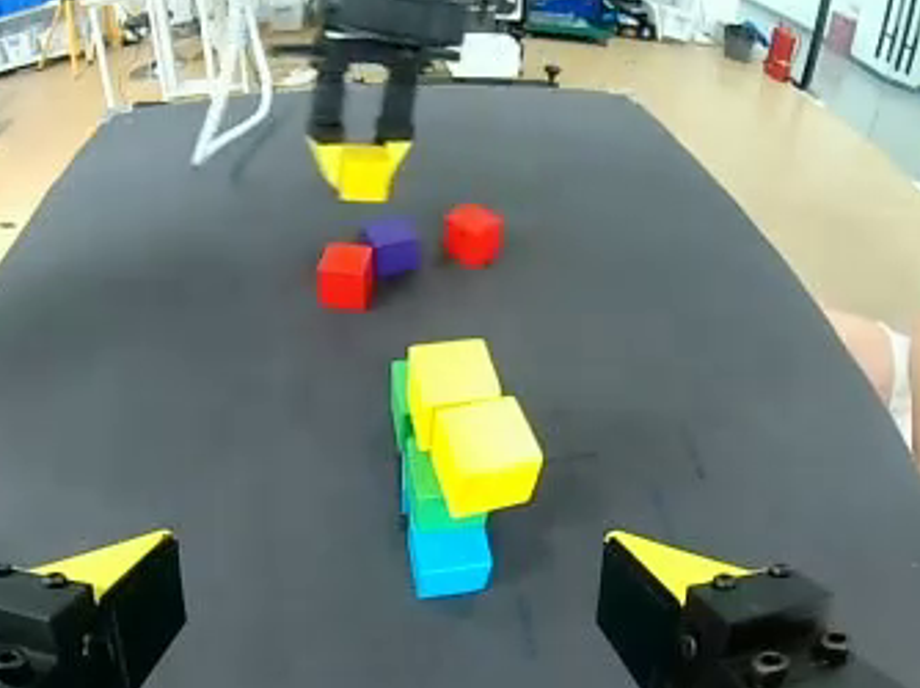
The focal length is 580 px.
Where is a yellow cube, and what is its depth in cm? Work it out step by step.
Location: (488, 455)
Opposite edges: (474, 404), (499, 508)
Size in pixels = sqrt((499 - 474)**2 + (508 - 404)**2) = 107 px
Actual size ~ 3.8 cm
Distance = focal length * actual size / size in pixels = 580 * 3.8 / 107 = 20.6 cm
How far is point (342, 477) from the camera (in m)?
0.285
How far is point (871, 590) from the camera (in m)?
0.218
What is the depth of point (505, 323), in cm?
36.6
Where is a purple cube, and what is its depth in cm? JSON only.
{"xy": [398, 246], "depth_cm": 38.4}
